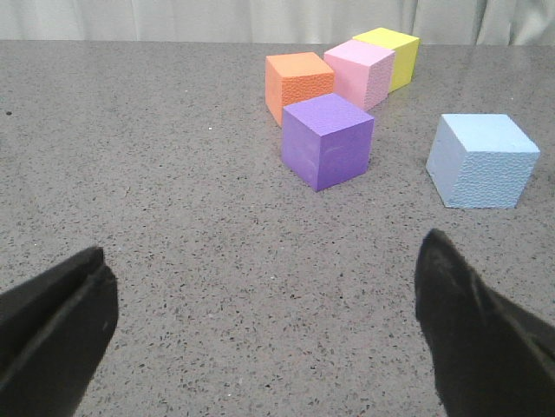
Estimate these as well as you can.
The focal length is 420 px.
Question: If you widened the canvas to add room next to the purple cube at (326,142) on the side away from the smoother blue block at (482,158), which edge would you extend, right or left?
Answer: Left

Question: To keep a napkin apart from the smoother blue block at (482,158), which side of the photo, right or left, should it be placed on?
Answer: Left

